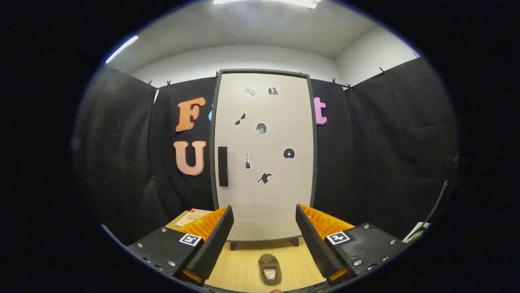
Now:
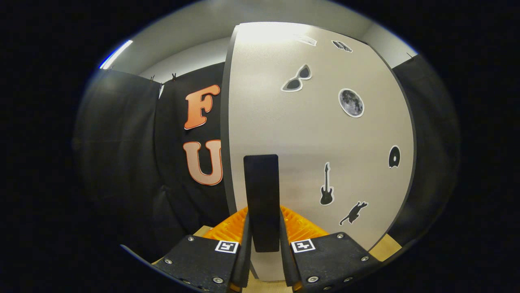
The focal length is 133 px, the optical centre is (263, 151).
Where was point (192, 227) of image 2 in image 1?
[174, 212]
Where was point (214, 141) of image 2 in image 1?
[199, 141]
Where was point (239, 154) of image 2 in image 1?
[217, 147]
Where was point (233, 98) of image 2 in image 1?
[217, 126]
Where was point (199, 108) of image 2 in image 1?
[188, 115]
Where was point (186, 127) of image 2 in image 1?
[177, 129]
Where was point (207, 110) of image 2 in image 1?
[194, 117]
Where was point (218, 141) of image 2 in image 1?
[202, 142]
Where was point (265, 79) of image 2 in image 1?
[229, 119]
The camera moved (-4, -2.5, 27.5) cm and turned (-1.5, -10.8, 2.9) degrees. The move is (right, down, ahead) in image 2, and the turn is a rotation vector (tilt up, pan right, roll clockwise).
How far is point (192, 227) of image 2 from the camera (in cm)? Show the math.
In image 1: (174, 212)
Lens distortion: too large to triangulate
Estimated depth ≈ 75.6 cm
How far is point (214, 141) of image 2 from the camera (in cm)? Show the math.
In image 1: (199, 141)
Lens distortion: too large to triangulate
Estimated depth ≈ 69.0 cm
